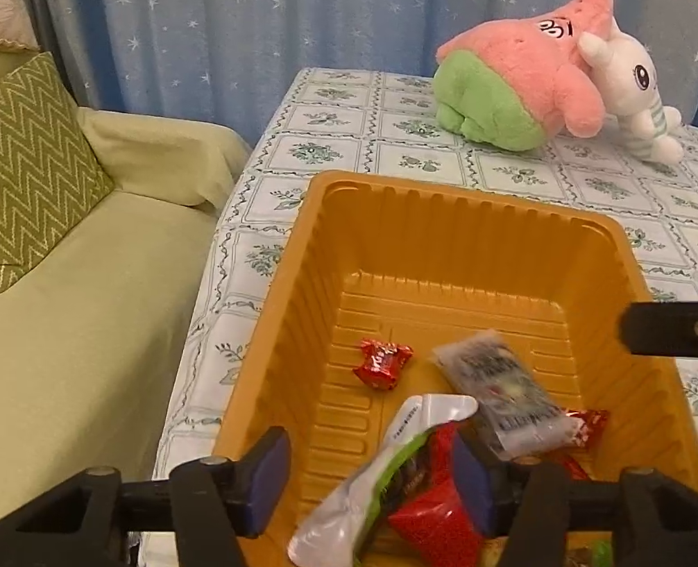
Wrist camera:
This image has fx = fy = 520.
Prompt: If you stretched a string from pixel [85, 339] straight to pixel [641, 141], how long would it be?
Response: 85.0 centimetres.

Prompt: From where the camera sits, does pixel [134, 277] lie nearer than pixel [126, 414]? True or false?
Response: False.

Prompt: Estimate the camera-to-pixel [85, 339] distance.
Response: 76.4 centimetres.

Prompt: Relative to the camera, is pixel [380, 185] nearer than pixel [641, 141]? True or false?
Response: True.

